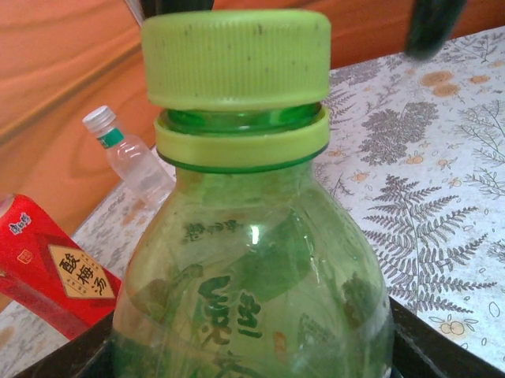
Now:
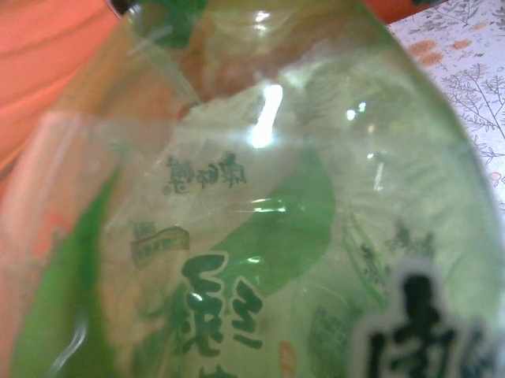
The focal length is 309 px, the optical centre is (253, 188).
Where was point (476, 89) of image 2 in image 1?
[496, 125]
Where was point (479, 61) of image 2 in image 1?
[497, 98]
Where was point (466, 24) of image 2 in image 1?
[485, 60]
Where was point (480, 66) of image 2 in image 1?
[499, 103]
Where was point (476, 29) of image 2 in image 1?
[495, 66]
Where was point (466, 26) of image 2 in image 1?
[485, 62]
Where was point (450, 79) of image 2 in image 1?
[467, 112]
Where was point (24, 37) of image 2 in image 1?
[29, 14]
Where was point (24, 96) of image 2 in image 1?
[19, 74]
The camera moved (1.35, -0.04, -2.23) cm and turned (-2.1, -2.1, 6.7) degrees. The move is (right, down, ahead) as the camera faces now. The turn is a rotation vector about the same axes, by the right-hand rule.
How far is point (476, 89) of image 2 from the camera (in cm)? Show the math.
Same point in image 1: (496, 125)
Lens distortion: small
Corrected for the turn = (496, 125) rotated by (2.1, 2.1, -6.7) degrees = (507, 81)
Shift in x = 507 − 476 = 31 px
Pixels from centre = 507 − 253 = 254 px
Depth = (focal length × move right − pixels from centre × move ahead) ÷ shift = (309 × 1.35 − 254 × (-2.23)) ÷ 31 = (417.15 − (-566.42)) ÷ 31 = 983.57 ÷ 31 = 31.7 cm
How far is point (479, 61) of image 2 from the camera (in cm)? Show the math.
Same point in image 1: (497, 98)
Lens distortion: small
Corrected for the turn = (497, 98) rotated by (2.1, 2.1, -6.7) degrees = (506, 53)
Shift in x = 506 − 479 = 27 px
Pixels from centre = 506 − 253 = 253 px
Depth = (focal length × move right − pixels from centre × move ahead) ÷ shift = (309 × 1.35 − 253 × (-2.23)) ÷ 27 = (417.15 − (-564.19)) ÷ 27 = 981.34 ÷ 27 = 36.3 cm
